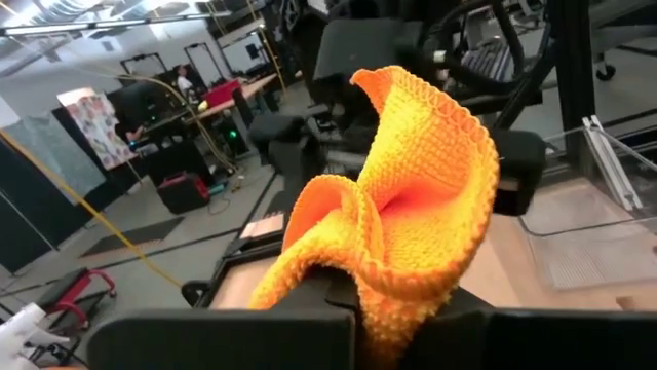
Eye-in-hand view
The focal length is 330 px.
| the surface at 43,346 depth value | 0.37 metres |
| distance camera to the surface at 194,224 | 3.67 metres |
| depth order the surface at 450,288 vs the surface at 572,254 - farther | The surface at 572,254 |
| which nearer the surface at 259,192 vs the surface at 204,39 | The surface at 259,192 |
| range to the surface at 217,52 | 5.13 metres |
